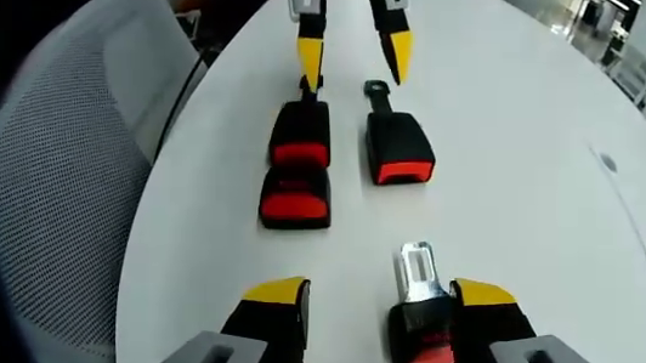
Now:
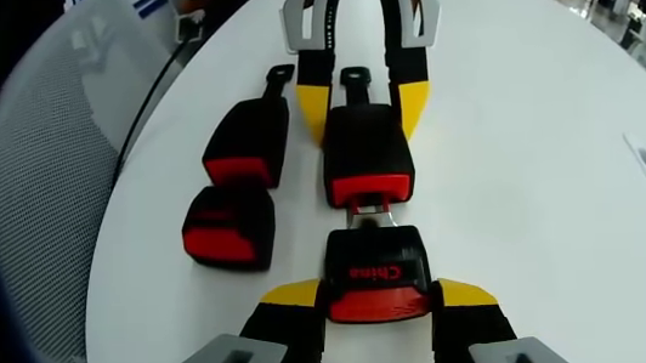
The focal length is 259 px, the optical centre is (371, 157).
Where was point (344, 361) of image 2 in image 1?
[390, 293]
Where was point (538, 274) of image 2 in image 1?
[518, 234]
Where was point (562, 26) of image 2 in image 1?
[543, 46]
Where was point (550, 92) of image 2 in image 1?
[527, 106]
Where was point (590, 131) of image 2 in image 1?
[559, 137]
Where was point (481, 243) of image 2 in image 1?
[476, 210]
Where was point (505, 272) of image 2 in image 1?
[495, 230]
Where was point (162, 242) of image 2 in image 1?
[220, 215]
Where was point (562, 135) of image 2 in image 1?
[535, 139]
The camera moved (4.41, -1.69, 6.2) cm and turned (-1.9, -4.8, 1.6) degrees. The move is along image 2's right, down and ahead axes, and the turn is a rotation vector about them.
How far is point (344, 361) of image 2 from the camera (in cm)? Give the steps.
Same point in image 1: (390, 293)
Lens distortion: too large to triangulate
Estimated depth: about 10.3 cm
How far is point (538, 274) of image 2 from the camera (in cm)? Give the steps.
Same point in image 1: (518, 234)
Lens distortion: too large to triangulate
Estimated depth: about 13.1 cm
